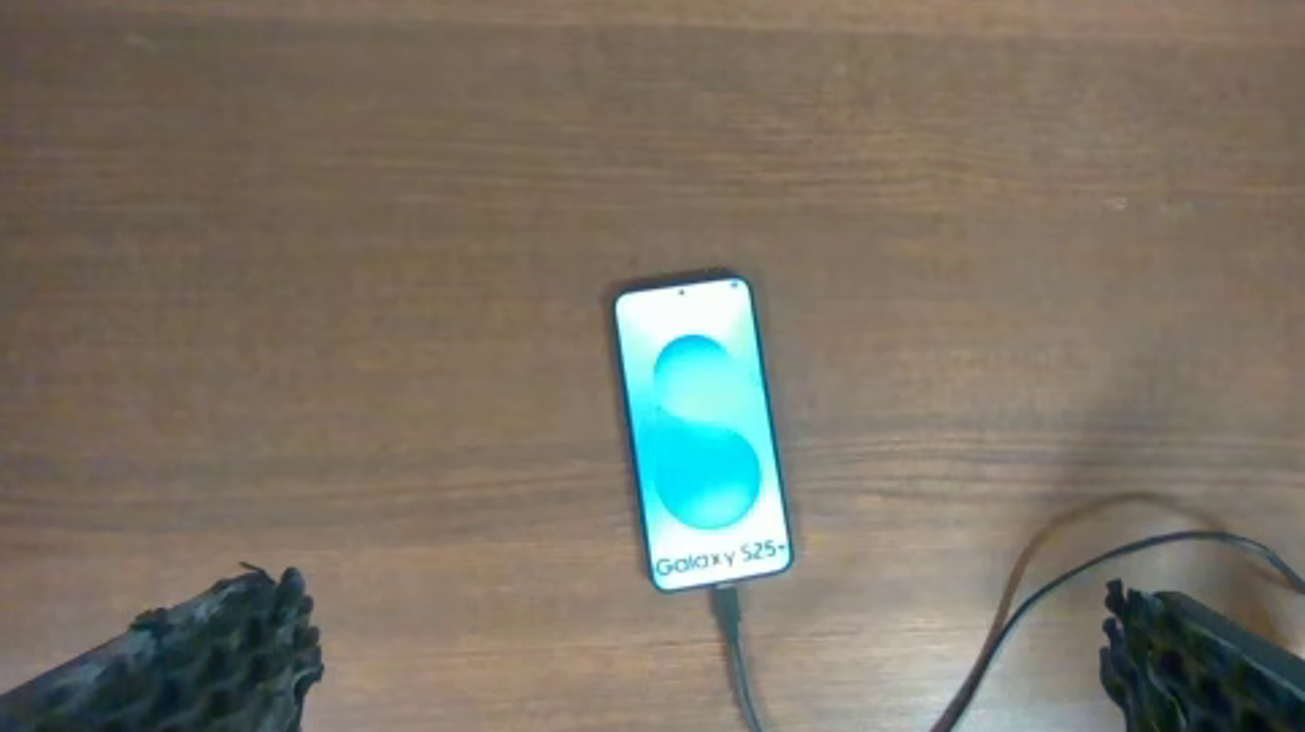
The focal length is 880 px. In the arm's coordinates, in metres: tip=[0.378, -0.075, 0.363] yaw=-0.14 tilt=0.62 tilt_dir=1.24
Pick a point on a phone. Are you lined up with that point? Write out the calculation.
Phone: pixel (706, 463)
Going straight down, the gripper lands at: (630, 488)
Error right in the image ~ 0.038 m
Error up in the image ~ 0.014 m
Image right, in the arm's axes = (cos(yaw), sin(yaw)) = (cos(-0.14), sin(-0.14)) = (0.990, -0.140)
Image up, in the arm's axes = (-sin(yaw), cos(yaw)) = (0.140, 0.990)
Move = error right * image right + error up * image up = 0.038 * (0.990, -0.140) + 0.014 * (0.140, 0.990) = (0.040, 0.009) m
Target = tip + move = (0.378, -0.075) + (0.040, 0.009) = (0.418, -0.066) m
Distance to move = sqrt(0.040**2 + 0.009**2) = 0.041 m
Lined up (within 0.02 m)? 0.041 >= 0.02, so no
